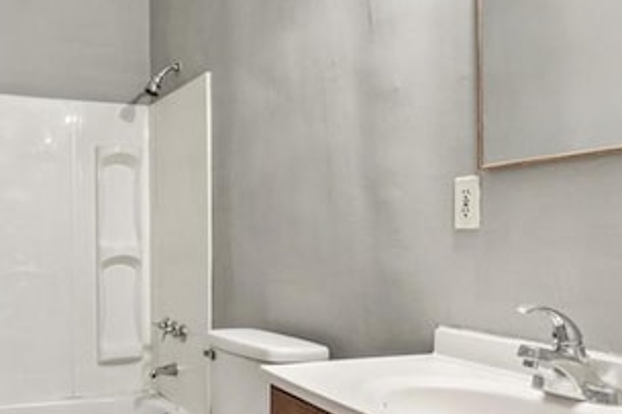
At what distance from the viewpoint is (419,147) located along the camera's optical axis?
169 cm

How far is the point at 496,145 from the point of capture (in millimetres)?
1499

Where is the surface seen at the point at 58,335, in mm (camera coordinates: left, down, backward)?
(1285, 650, -2959)

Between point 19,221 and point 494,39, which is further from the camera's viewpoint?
point 19,221

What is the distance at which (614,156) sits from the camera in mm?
1282

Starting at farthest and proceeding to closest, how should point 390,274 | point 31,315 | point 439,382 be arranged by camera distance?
point 31,315
point 390,274
point 439,382

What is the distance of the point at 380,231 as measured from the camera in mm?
1789

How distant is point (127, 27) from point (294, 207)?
1.87 meters

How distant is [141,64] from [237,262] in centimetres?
155

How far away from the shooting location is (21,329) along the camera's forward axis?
2866 mm

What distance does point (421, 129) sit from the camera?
1.69 meters

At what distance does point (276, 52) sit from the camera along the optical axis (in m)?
2.26

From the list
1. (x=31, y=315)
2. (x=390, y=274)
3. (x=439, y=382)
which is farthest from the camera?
(x=31, y=315)

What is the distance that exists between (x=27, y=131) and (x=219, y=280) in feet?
4.29

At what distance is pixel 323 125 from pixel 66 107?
5.57 ft

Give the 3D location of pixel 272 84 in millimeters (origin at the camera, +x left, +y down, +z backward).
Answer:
(152, -429, -2272)

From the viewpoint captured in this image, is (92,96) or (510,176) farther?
(92,96)

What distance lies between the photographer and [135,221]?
10.7 feet

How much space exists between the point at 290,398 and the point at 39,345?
209 cm

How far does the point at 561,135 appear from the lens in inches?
54.1

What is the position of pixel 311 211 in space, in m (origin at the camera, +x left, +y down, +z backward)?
(0.01, 0.02, -2.06)

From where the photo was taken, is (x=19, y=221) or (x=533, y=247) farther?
(x=19, y=221)

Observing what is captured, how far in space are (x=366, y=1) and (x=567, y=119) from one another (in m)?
0.74
